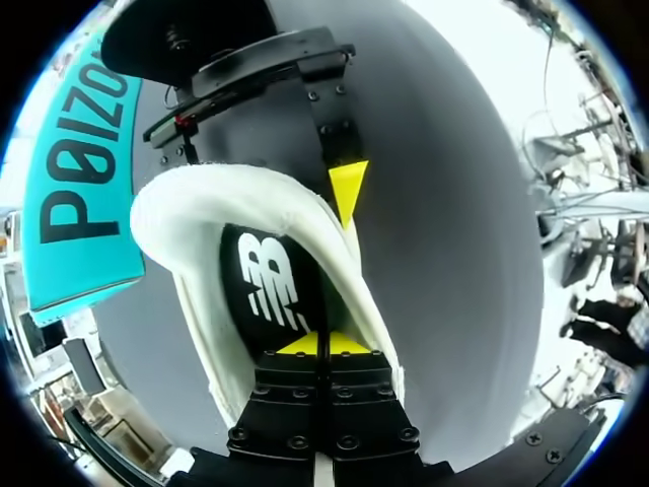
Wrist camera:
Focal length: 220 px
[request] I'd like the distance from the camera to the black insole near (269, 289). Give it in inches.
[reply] 4.2in
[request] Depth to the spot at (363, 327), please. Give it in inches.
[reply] 3.8in
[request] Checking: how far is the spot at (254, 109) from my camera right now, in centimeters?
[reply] 14.5cm
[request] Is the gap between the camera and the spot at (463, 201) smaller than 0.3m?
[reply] yes
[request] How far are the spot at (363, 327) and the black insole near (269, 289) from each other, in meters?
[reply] 0.051m
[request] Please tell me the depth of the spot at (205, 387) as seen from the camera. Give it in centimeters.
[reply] 18.1cm
